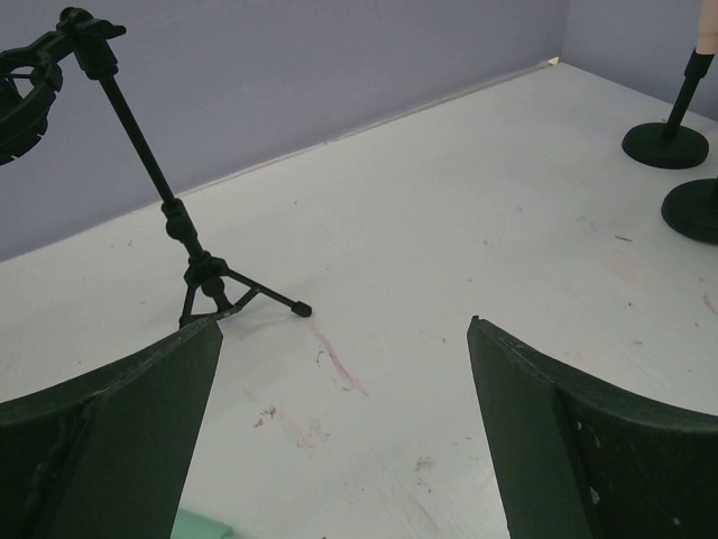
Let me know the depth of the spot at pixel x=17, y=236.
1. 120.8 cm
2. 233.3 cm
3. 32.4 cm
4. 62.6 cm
4
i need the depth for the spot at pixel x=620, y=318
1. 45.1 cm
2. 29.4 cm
1
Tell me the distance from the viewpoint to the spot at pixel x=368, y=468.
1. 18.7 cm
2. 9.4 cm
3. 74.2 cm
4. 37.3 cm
4
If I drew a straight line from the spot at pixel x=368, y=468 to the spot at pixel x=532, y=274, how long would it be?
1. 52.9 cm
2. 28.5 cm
2
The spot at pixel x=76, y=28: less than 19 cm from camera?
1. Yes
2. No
2
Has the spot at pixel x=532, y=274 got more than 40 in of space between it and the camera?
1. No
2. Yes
1
